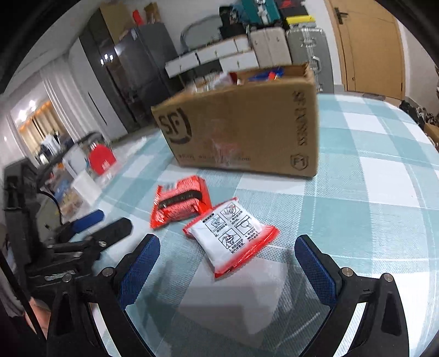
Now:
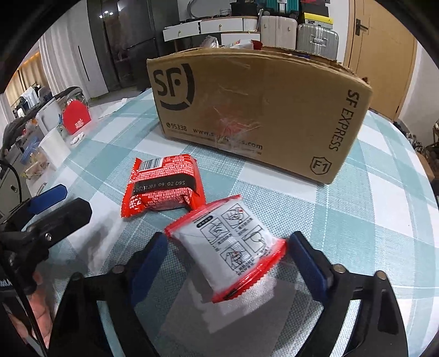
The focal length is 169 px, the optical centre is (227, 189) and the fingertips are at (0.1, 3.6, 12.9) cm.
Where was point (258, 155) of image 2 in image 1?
[250, 166]
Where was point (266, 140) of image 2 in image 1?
[251, 152]
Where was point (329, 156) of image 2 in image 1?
[302, 152]
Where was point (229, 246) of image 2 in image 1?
[224, 232]
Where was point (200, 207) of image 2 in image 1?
[206, 211]
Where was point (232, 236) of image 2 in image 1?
[227, 225]
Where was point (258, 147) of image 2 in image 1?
[247, 159]
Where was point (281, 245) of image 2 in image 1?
[269, 230]
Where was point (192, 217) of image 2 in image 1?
[200, 218]
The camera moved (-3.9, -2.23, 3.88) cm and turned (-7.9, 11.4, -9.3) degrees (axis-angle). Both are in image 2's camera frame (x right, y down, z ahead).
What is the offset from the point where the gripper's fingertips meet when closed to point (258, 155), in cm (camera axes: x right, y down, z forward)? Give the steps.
Match in image 1: (250, 166)
Lens distortion: small
With the camera's turn undone = (250, 166) rotated by (7.9, -11.4, 9.3) degrees = (222, 143)
Parallax in x = 222 - 258 = -36 px
Pixels from centre = 222 - 227 = -5 px
Depth = (focal length · move right - pixels from centre · move ahead) / parallax = (169 · (-3.9) - (-5) · 3.88) / (-36) = (-659.1 - (-19.4)) / (-36) = -639.7 / (-36) = 17.8 cm
Right of the camera ≈ 3.4 cm
Down from the camera ≈ -3.7 cm
Offset = (right, down, depth) - fingertips = (3.4, -3.7, 17.8) - (0.1, 3.6, 12.9) = (3.3, -7.3, 4.9) cm
Between the fingers? no
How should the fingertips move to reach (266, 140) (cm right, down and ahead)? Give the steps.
Match in image 1: (251, 152)
Lens distortion: small
With the camera's turn undone = (251, 152) rotated by (7.9, -11.4, 9.3) degrees = (225, 129)
Parallax in x = 225 - 266 = -41 px
Pixels from centre = 225 - 227 = -2 px
Depth = (focal length · move right - pixels from centre · move ahead) / parallax = (169 · (-3.9) - (-2) · 3.88) / (-41) = (-659.1 - (-7.76)) / (-41) = -651.34 / (-41) = 15.9 cm
Right of the camera ≈ 3.9 cm
Down from the camera ≈ -4.9 cm
Offset = (right, down, depth) - fingertips = (3.9, -4.9, 15.9) - (0.1, 3.6, 12.9) = (3.8, -8.5, 3.0) cm
Between the fingers? no
